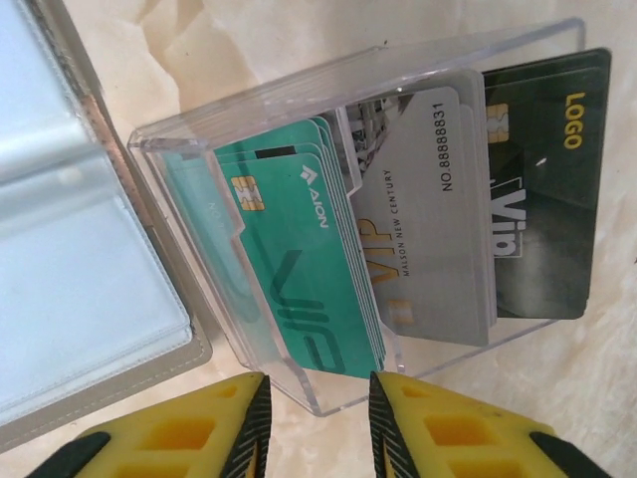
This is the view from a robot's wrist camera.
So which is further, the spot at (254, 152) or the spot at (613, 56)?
spot at (613, 56)

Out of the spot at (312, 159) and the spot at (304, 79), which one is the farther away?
spot at (304, 79)

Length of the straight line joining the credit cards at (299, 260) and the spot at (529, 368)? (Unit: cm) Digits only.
23.8

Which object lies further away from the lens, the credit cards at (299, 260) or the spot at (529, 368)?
spot at (529, 368)

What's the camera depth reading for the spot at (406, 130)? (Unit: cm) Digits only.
10.4

